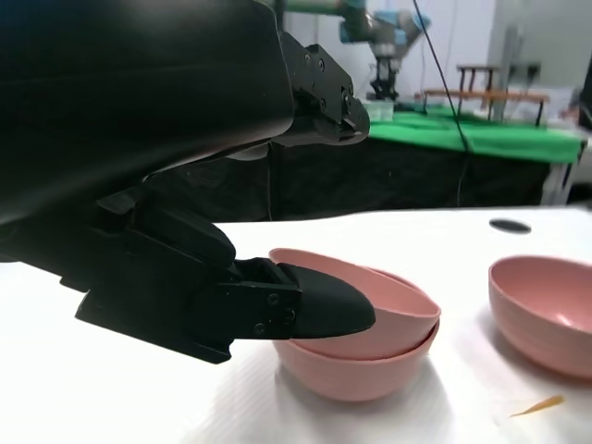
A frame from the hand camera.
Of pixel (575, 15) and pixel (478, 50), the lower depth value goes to pixel (575, 15).
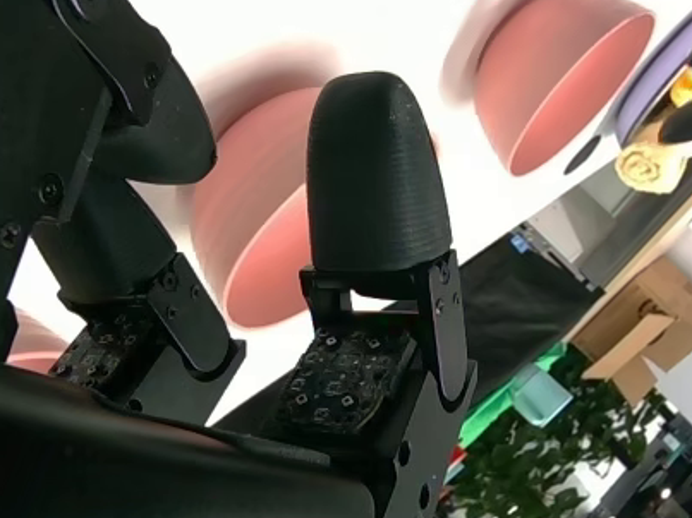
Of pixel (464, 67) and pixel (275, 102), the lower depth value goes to pixel (275, 102).
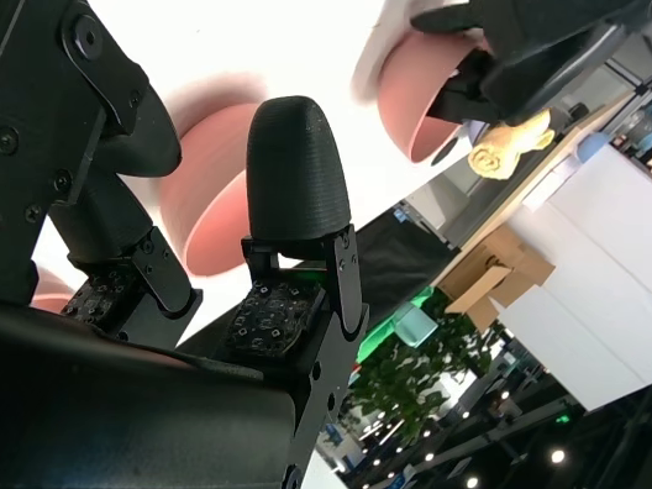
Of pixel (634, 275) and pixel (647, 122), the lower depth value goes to pixel (634, 275).
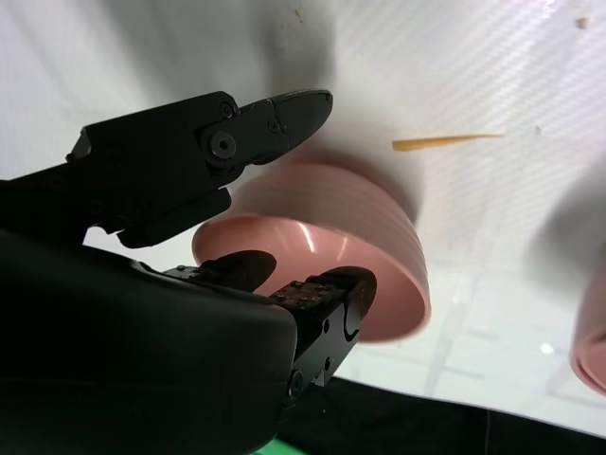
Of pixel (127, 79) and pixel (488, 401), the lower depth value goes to pixel (127, 79).
